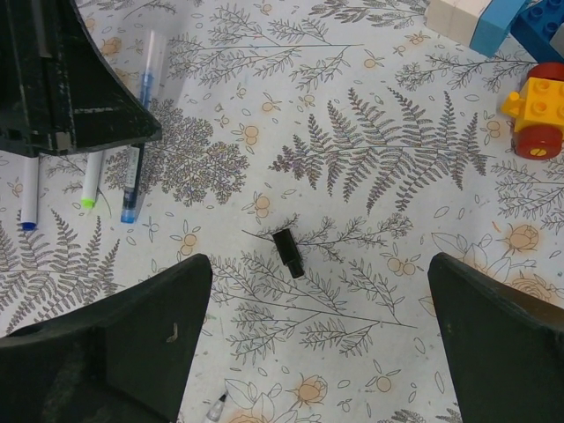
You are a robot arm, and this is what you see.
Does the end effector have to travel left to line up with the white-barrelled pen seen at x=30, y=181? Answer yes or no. Yes
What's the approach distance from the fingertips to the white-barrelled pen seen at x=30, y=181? Close to 14.0 cm.
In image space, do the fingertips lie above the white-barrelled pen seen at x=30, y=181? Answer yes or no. No.
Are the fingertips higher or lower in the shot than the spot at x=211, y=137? The fingertips are lower in the shot.
